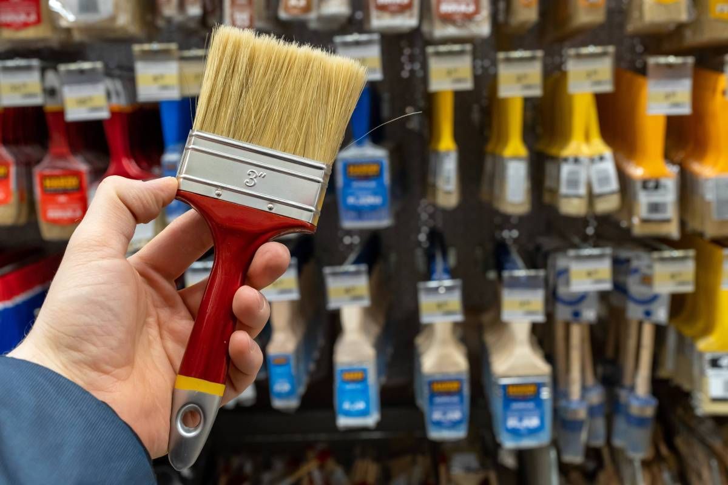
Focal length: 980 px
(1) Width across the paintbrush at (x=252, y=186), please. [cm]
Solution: 7.8
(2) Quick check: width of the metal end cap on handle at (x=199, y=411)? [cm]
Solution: 2.2
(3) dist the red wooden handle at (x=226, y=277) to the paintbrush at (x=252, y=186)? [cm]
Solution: 5.2
